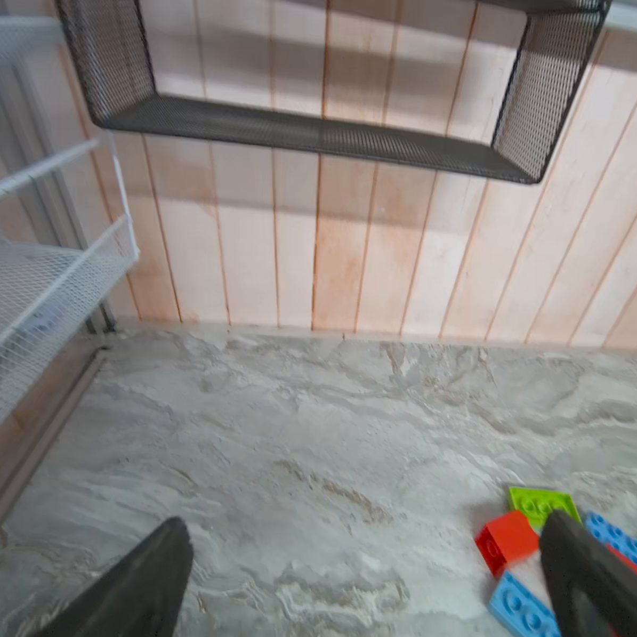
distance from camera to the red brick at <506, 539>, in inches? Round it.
12

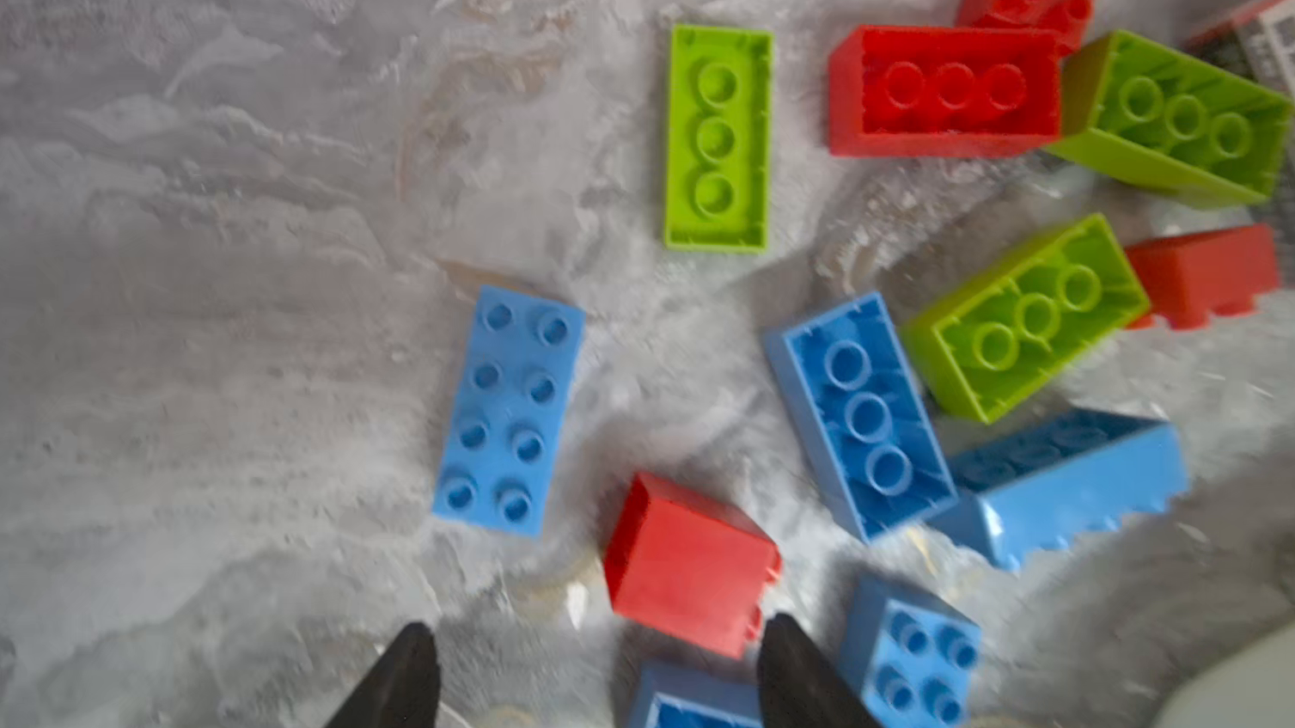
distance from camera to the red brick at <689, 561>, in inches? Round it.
6

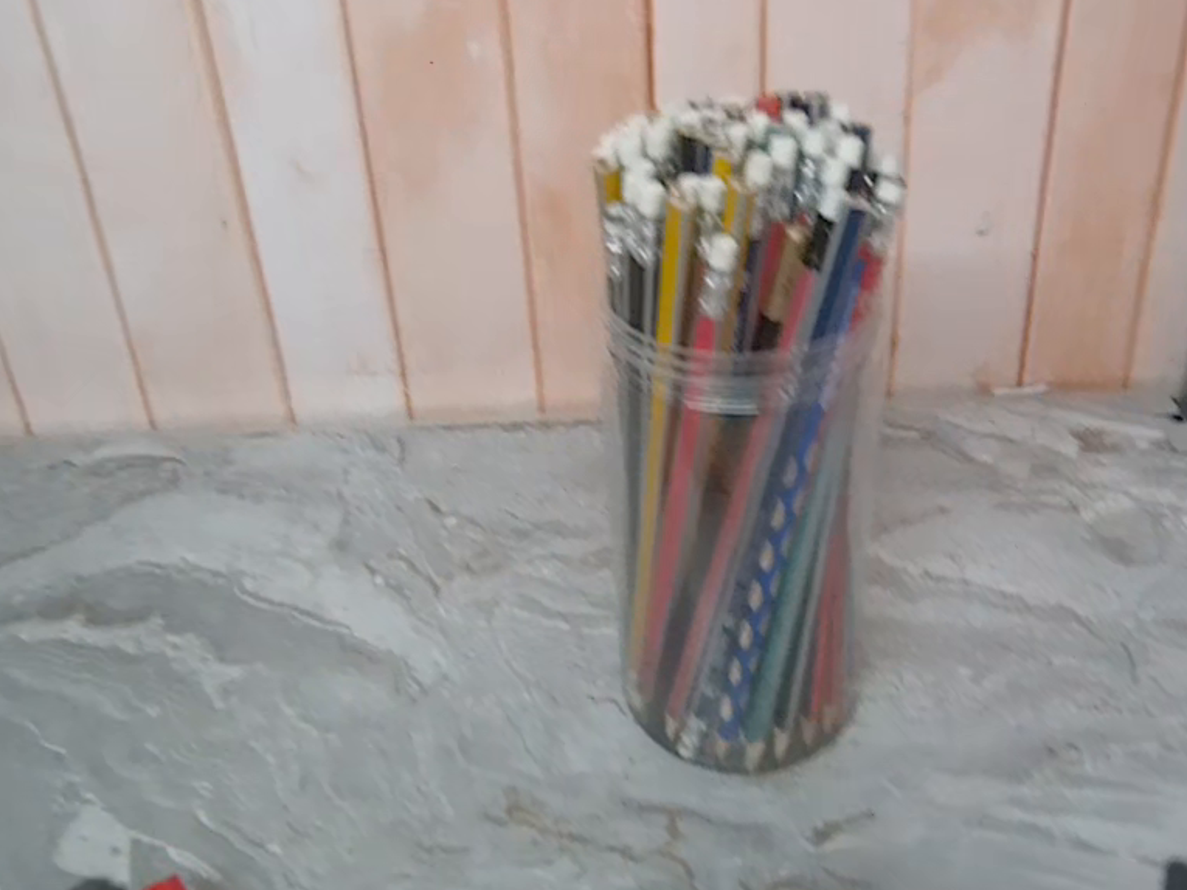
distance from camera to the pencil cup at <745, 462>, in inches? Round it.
11

